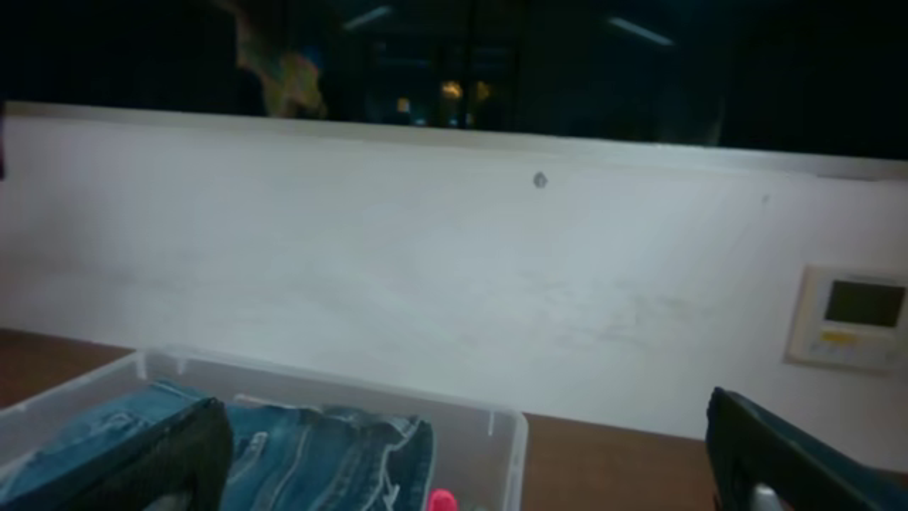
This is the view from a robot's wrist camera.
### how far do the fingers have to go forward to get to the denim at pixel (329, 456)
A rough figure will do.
About 19 cm

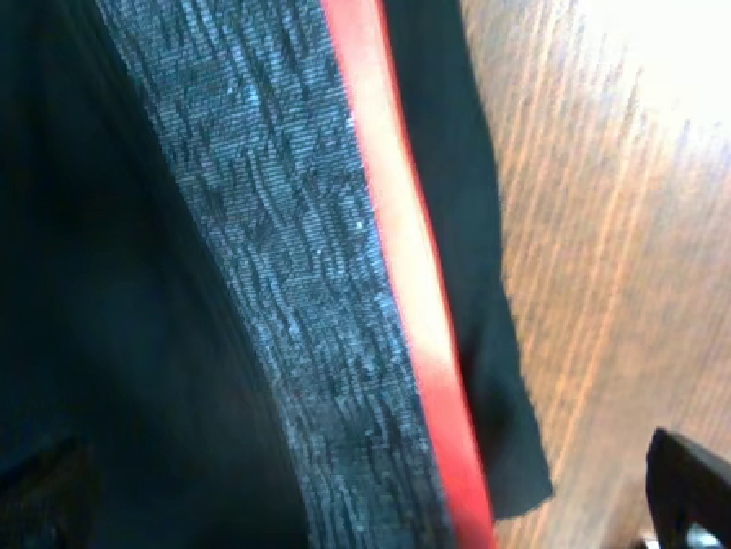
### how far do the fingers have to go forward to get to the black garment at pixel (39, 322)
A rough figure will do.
About 6 cm

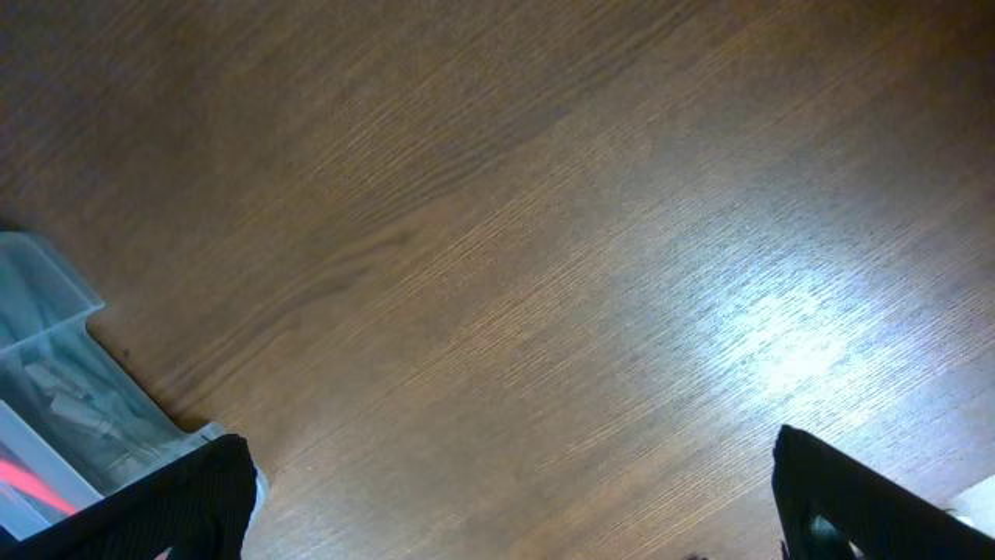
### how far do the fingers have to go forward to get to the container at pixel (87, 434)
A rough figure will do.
About 18 cm

